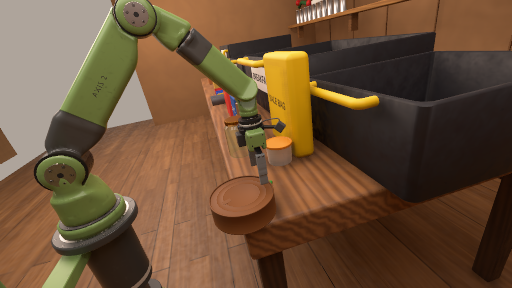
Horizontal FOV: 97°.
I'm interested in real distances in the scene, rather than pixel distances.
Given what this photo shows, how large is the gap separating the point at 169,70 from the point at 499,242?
473.8cm

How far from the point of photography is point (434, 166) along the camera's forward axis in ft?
1.766

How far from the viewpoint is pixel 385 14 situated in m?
3.051

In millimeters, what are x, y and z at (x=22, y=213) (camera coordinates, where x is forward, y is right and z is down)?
(2400, -2451, 730)

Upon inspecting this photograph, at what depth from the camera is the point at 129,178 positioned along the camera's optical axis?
274.8 cm

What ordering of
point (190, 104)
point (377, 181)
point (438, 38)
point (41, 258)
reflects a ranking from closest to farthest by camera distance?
point (377, 181)
point (41, 258)
point (438, 38)
point (190, 104)

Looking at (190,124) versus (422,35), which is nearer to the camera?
(422,35)

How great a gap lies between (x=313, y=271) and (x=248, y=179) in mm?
957

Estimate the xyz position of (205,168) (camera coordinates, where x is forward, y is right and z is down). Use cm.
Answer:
(268.0, -59.2, 28.7)

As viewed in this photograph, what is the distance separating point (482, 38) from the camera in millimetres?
2103

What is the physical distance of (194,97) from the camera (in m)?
4.697

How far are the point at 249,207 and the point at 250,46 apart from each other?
257.8 centimetres

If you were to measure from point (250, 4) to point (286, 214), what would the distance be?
4.683 m

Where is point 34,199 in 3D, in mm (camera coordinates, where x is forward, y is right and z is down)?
(2639, -2556, 640)

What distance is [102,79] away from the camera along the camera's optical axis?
0.429 metres

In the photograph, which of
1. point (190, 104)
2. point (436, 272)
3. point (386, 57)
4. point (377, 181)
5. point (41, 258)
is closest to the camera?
point (377, 181)

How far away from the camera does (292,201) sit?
658 mm

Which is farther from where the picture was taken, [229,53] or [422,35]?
[229,53]

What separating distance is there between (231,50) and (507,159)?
2615 mm

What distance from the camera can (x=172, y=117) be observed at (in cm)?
473.2

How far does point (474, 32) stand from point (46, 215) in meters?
4.519

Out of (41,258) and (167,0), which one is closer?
(41,258)

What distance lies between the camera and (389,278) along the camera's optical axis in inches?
48.10
